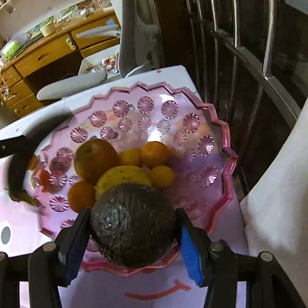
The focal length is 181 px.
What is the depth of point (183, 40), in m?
0.654
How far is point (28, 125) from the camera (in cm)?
46.5
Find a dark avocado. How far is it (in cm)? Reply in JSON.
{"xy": [133, 224], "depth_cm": 9.5}
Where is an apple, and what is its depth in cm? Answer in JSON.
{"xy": [96, 160], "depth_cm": 23.9}
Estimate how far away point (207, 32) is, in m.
0.408
